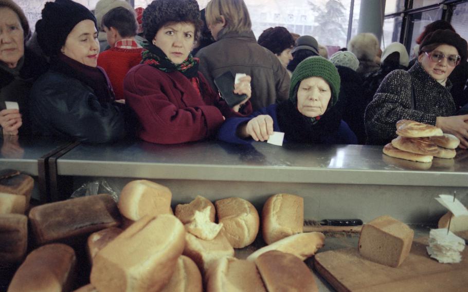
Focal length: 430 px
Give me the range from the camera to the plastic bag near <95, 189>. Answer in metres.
~1.163m
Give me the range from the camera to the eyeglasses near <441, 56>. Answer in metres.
~1.883m
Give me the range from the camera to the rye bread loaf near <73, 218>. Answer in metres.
~1.003m
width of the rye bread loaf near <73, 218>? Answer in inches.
~3.8in
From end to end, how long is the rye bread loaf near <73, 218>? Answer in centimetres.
~20.4cm
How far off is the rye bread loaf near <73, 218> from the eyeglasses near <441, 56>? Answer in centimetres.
~164.1cm
